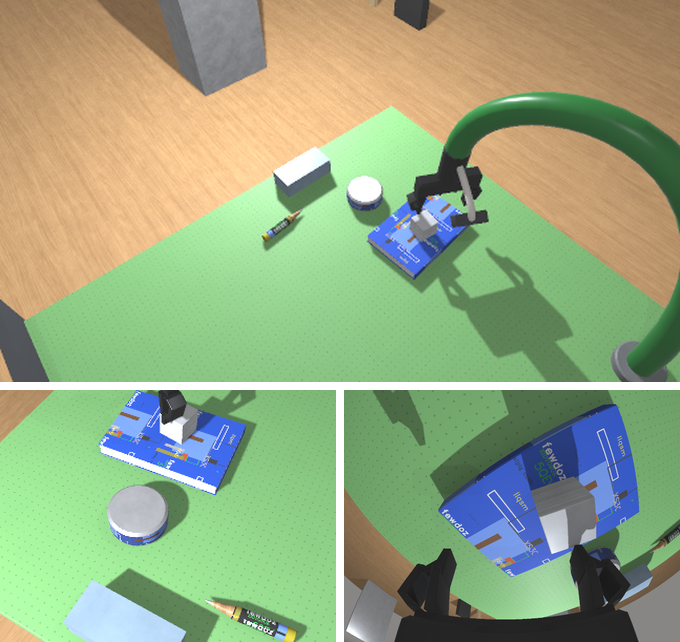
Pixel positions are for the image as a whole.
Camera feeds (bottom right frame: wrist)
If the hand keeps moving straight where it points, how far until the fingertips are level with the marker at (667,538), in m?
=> Approximately 0.062 m
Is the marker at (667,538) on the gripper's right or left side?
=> Right
